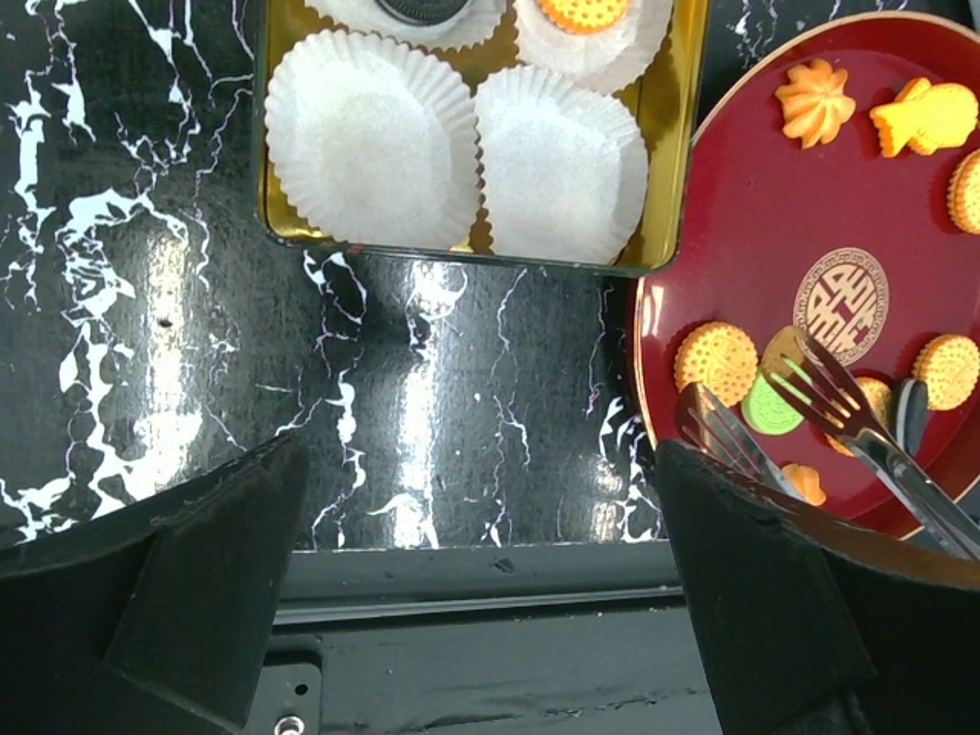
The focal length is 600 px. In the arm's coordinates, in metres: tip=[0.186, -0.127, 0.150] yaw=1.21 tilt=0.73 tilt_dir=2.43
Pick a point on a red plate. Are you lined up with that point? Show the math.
Red plate: at (774, 205)
Going straight down, the gripper lands at: (398, 359)
Gap right in the picture ~ 0.205 m
Gap up in the picture ~ 0.078 m
Picture right, in the arm's axes = (cos(yaw), sin(yaw)) = (cos(1.21), sin(1.21)) = (0.353, 0.936)
Picture up, in the arm's axes = (-sin(yaw), cos(yaw)) = (-0.936, 0.353)
Move = gap right * picture right + gap up * picture up = 0.205 * (0.353, 0.936) + 0.078 * (-0.936, 0.353) = (-0.001, 0.219) m
Target = tip + move = (0.186, -0.127) + (-0.001, 0.219) = (0.185, 0.092) m
Distance to move = sqrt((-0.001)**2 + 0.219**2) = 0.219 m
Lined up (within 0.02 m)? 0.219 >= 0.02, so no
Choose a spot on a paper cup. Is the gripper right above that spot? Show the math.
Paper cup: at (369, 115)
Going straight down, the gripper lands at: (398, 359)
Gap right in the picture ~ -0.012 m
Gap up in the picture ~ 0.106 m
Picture right, in the arm's axes = (cos(yaw), sin(yaw)) = (cos(1.21), sin(1.21)) = (0.353, 0.936)
Picture up, in the arm's axes = (-sin(yaw), cos(yaw)) = (-0.936, 0.353)
Move = gap right * picture right + gap up * picture up = -0.012 * (0.353, 0.936) + 0.106 * (-0.936, 0.353) = (-0.103, 0.026) m
Target = tip + move = (0.186, -0.127) + (-0.103, 0.026) = (0.083, -0.101) m
Distance to move = sqrt((-0.103)**2 + 0.026**2) = 0.106 m
Lined up (within 0.02 m)? 0.106 >= 0.02, so no
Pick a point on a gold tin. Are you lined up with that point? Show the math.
Gold tin: at (662, 98)
Going straight down, the gripper lands at: (398, 359)
Gap right in the picture ~ 0.117 m
Gap up in the picture ~ 0.120 m
Picture right, in the arm's axes = (cos(yaw), sin(yaw)) = (cos(1.21), sin(1.21)) = (0.353, 0.936)
Picture up, in the arm's axes = (-sin(yaw), cos(yaw)) = (-0.936, 0.353)
Move = gap right * picture right + gap up * picture up = 0.117 * (0.353, 0.936) + 0.120 * (-0.936, 0.353) = (-0.071, 0.152) m
Target = tip + move = (0.186, -0.127) + (-0.071, 0.152) = (0.115, 0.025) m
Distance to move = sqrt((-0.071)**2 + 0.152**2) = 0.168 m
Lined up (within 0.02 m)? 0.168 >= 0.02, so no
